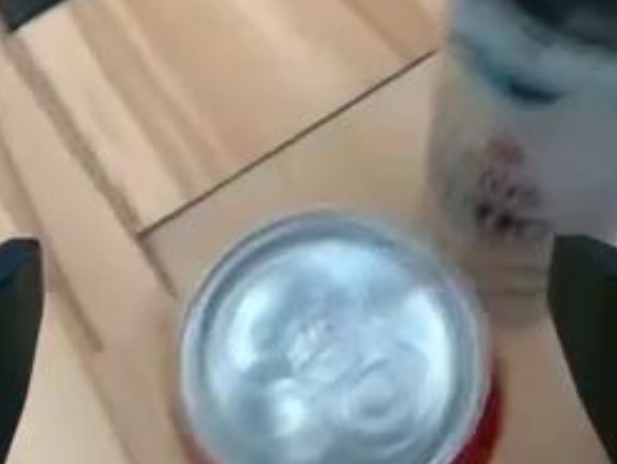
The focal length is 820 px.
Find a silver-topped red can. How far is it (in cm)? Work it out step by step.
Pixel: (341, 379)
Edge pixels: (177, 382), (497, 382)
Size in pixels = 497 − 177 = 320 px
Physical size ≈ 5.6 cm
Depth = focal length × physical size ÷ size in pixels = 820 × 5.6 ÷ 320 = 14.3 cm
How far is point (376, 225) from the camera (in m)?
0.156
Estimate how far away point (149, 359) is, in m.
0.319
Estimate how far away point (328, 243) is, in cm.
15.6
